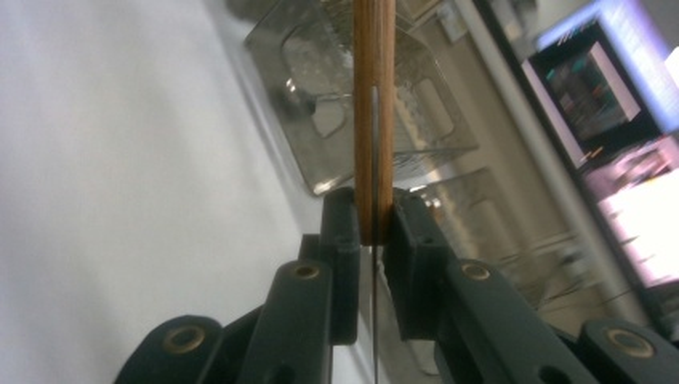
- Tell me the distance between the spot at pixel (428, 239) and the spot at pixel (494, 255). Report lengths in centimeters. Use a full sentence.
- The distance of the spot at pixel (428, 239) from the spot at pixel (494, 255) is about 41.6 centimeters.
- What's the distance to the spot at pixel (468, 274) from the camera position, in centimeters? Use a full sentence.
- The spot at pixel (468, 274) is at a depth of 7.1 centimeters.
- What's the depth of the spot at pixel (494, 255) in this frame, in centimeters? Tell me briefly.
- The depth of the spot at pixel (494, 255) is 44.5 centimeters.
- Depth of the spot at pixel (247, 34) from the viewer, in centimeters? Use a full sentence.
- The image puts the spot at pixel (247, 34) at a depth of 30.0 centimeters.
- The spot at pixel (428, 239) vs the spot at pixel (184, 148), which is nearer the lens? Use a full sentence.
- Of the spot at pixel (428, 239) and the spot at pixel (184, 148), the one in front from the camera's view is the spot at pixel (428, 239).
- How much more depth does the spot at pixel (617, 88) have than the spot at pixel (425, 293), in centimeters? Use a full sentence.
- Relative to the camera, the spot at pixel (617, 88) is deeper than the spot at pixel (425, 293) by 117.7 centimeters.
